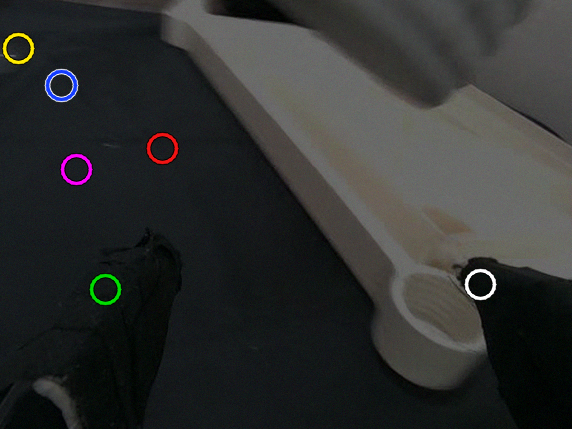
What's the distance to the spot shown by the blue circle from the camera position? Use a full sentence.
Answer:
Relative to the camera, the spot shown by the blue circle sits at a depth of 415 millimetres.
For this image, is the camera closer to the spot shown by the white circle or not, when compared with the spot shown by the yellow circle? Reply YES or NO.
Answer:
YES.
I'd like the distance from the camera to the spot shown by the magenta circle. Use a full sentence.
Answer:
The spot shown by the magenta circle has a depth from the camera of 322 millimetres.
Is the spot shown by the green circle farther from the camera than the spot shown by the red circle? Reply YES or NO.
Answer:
NO.
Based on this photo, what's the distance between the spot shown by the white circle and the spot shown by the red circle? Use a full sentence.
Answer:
From the spot shown by the white circle to the spot shown by the red circle it is 312 millimetres.
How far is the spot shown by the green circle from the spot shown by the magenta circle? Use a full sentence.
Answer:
The actual distance between the spot shown by the green circle and the spot shown by the magenta circle is close to 277 millimetres.
